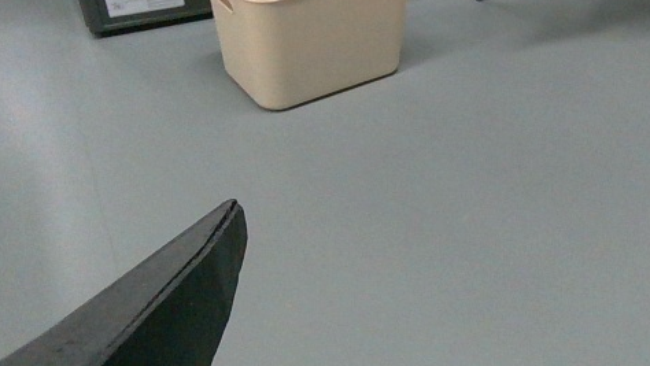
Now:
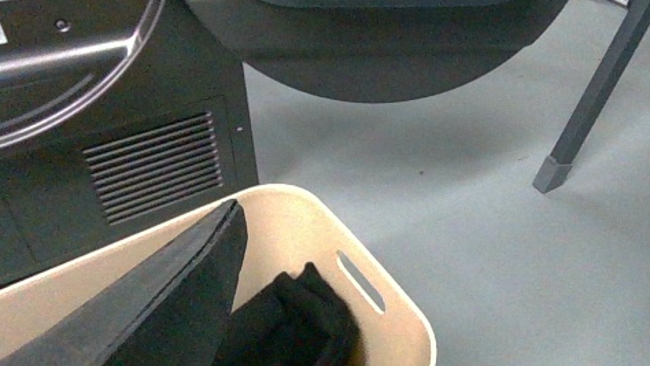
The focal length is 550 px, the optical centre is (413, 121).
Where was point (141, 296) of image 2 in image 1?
on the gripper
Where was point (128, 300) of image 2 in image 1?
on the gripper
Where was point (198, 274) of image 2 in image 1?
on the gripper
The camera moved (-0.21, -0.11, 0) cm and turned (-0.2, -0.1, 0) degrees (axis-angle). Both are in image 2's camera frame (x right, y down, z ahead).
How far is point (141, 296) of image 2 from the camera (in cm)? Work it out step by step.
Match in image 1: it moves with the camera, so can't triangulate
Depth by eye ≈ 7.2 cm
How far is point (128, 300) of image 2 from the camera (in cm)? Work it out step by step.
Match in image 1: it moves with the camera, so can't triangulate
Depth by eye ≈ 7.1 cm
